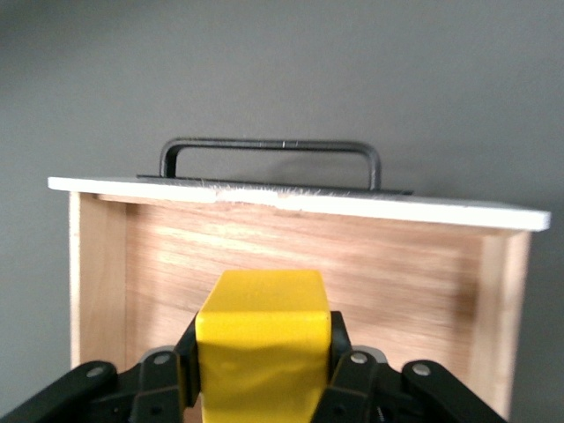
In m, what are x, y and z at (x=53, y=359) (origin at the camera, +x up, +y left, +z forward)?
(-0.231, 0.362, 0.529)

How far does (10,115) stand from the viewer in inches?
18.58

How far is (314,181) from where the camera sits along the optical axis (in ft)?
1.22

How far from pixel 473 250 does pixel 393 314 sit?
0.243 feet

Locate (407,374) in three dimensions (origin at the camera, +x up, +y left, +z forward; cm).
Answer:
(-5.2, -3.9, 10.8)

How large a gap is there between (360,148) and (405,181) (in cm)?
14.5

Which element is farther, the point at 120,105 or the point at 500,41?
the point at 120,105

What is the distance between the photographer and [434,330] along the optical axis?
25.3 centimetres

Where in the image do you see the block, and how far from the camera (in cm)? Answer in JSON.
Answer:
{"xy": [263, 334], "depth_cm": 12.9}

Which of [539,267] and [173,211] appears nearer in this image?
[173,211]

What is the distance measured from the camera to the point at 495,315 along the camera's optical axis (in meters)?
0.21

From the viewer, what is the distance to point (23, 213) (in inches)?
19.54

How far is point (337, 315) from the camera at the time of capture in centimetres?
15.3

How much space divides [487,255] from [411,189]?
0.13 m

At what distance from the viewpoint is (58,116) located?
1.476ft

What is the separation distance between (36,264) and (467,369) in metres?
0.57

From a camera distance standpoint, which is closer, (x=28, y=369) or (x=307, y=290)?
(x=307, y=290)

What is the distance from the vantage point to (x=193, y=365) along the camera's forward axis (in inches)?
5.08
